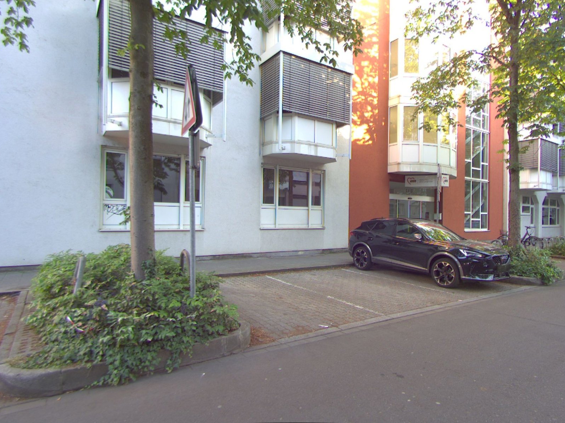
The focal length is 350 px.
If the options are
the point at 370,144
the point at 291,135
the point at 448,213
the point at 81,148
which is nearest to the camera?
the point at 81,148

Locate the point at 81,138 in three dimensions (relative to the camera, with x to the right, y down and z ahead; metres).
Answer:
(-5.00, -1.76, 8.89)

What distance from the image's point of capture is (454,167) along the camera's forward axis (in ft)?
60.5

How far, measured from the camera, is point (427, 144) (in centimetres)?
1506

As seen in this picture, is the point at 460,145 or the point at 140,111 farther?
the point at 460,145

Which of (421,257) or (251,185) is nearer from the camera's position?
(421,257)

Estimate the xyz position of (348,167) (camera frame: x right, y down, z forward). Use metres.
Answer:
(2.71, -1.73, 14.18)

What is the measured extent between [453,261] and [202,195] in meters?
7.12

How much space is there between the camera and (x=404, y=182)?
1597 cm

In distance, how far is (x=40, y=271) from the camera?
15.7ft

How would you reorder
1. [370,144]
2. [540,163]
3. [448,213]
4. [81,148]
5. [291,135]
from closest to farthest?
[81,148] → [291,135] → [370,144] → [448,213] → [540,163]

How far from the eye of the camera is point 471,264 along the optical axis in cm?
759

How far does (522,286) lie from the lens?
7.80 m

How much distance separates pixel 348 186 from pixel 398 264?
568cm

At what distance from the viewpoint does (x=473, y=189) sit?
22598 millimetres

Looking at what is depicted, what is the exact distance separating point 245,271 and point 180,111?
5.12 meters

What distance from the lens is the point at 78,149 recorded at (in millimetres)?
8850

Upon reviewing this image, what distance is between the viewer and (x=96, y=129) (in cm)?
908

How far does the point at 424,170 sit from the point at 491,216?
8.68m

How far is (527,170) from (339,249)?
618 inches

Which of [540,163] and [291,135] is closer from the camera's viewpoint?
[291,135]

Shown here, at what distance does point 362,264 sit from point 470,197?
1400 cm

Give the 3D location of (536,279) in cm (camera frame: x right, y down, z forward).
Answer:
(635, 163, 840)
